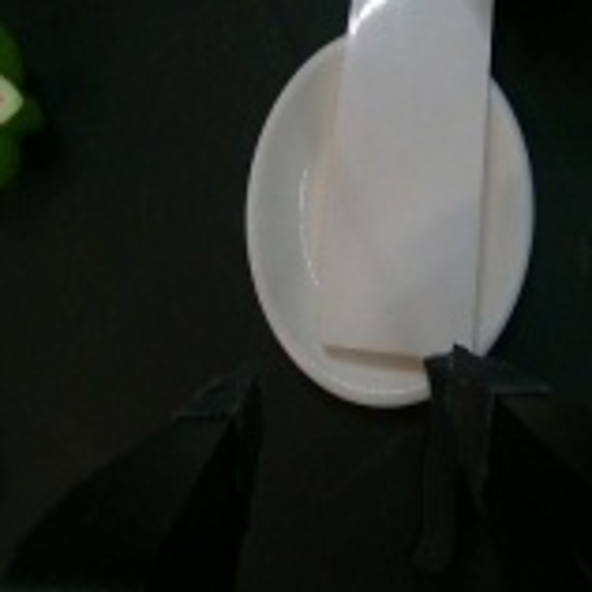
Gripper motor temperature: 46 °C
**Relative to the camera, is the spot at [54, 219] farther off than the small round white plate at [294, 211]?**
Yes

**how far away is the spot at [567, 335] from the camera in this shot**
18.1 cm

**Please compute the straight-line distance between the spot at [567, 335] and the small round white plate at [294, 211].**
9.3 cm

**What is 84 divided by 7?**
It is 12.

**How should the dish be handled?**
Gently by the rim, keeping it level.

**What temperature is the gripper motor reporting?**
The gripper motor is reporting 46 °C.

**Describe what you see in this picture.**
A flat white rectangular object lies across a white dish on a dark surface, with dark gripper fingers in front and part of something green at the left edge.

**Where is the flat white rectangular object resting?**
It is resting on the white dish.

